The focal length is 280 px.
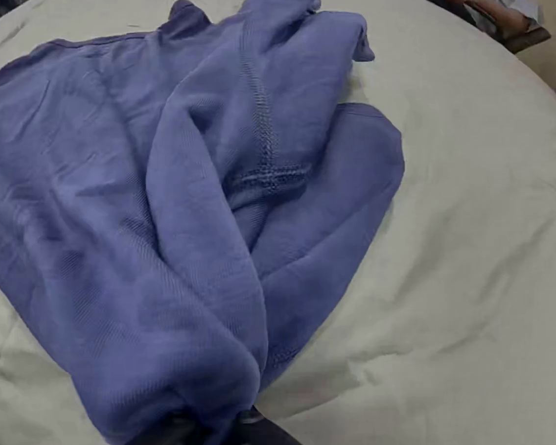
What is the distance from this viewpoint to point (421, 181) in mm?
154

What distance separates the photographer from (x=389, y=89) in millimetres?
200

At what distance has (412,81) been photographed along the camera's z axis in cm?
21.9

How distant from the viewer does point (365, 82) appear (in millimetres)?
199

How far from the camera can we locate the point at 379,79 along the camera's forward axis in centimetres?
20.7

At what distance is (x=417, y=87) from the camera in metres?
0.21

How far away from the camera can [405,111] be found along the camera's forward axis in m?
0.19

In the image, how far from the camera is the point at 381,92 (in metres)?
0.20
